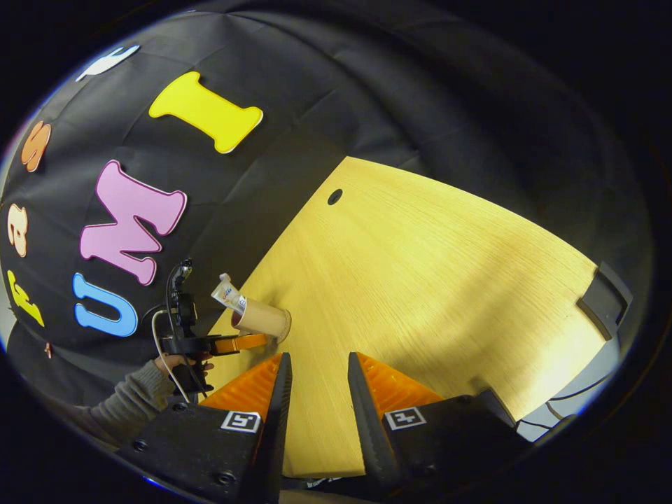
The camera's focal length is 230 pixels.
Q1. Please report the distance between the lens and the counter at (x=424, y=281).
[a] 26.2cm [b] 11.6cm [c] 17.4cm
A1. [a]

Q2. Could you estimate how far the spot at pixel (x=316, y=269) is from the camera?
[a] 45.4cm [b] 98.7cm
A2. [a]

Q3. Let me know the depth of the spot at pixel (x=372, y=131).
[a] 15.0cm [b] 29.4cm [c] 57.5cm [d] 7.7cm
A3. [c]

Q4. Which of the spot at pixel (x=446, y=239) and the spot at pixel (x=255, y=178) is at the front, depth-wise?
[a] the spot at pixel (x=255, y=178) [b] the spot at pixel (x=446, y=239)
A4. [b]

